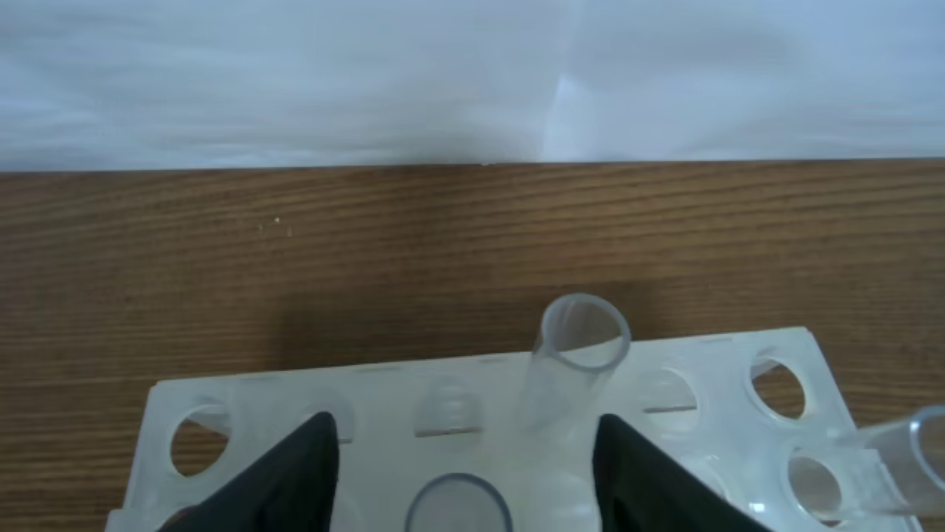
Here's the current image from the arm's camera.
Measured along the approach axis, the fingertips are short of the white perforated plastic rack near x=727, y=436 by 1.9 centimeters.
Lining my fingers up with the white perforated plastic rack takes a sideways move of 6.6 centimeters to the right.
